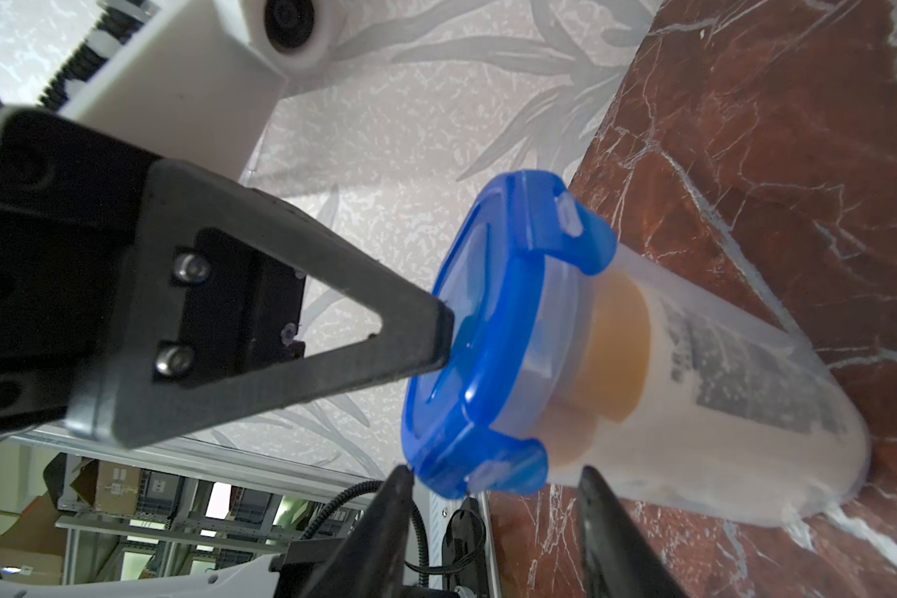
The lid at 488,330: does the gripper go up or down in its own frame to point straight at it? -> up
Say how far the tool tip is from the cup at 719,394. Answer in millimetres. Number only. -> 67
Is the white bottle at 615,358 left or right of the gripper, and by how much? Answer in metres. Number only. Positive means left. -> -0.030
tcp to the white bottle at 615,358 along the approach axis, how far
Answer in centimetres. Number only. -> 1.1
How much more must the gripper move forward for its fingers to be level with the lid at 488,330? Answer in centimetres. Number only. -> 0.9
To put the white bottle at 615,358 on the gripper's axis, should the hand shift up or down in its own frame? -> up
